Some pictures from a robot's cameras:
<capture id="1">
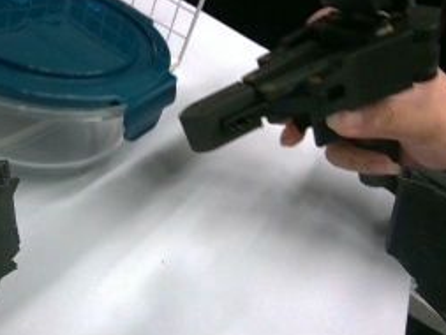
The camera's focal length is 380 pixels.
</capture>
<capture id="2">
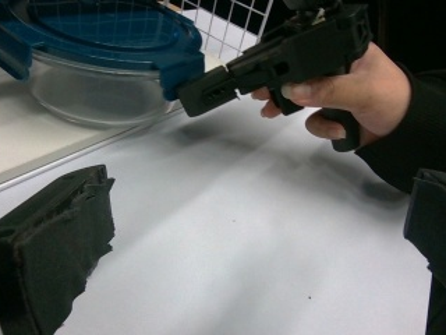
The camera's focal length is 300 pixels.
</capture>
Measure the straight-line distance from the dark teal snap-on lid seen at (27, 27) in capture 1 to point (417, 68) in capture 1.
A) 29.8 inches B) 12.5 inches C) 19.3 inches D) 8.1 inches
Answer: D) 8.1 inches
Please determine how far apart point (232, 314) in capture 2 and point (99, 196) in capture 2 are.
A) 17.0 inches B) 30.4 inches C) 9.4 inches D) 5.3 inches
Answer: D) 5.3 inches
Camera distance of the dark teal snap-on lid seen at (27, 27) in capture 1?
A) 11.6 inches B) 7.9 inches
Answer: B) 7.9 inches
